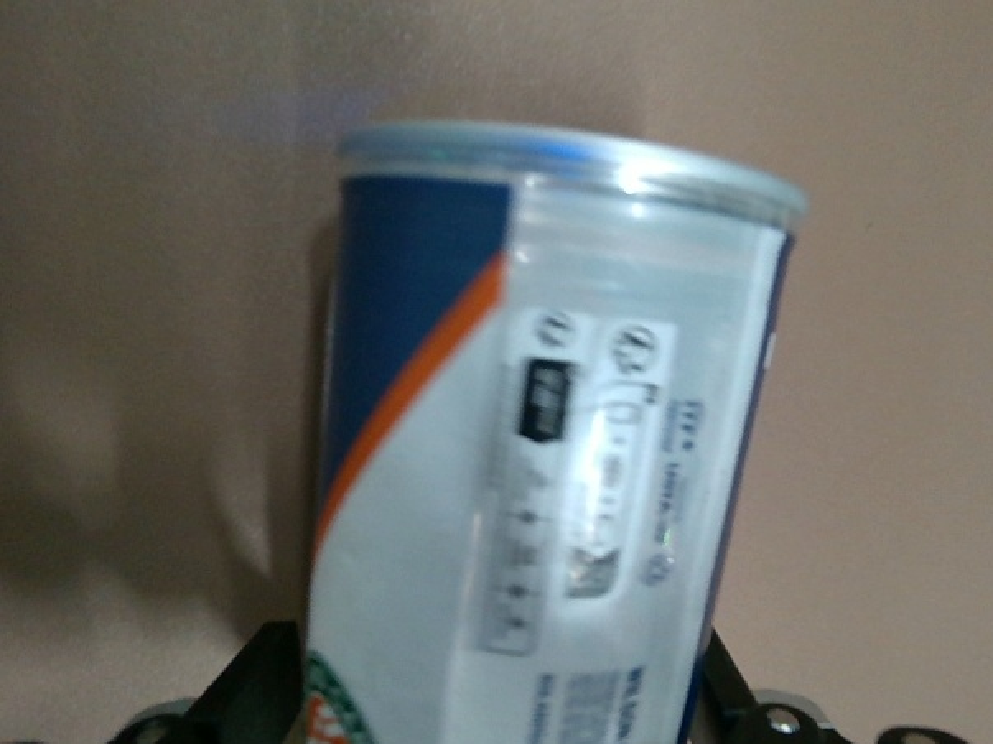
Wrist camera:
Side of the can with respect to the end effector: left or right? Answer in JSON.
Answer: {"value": "right"}
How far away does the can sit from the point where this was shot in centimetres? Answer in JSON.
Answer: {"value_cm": 8.4}
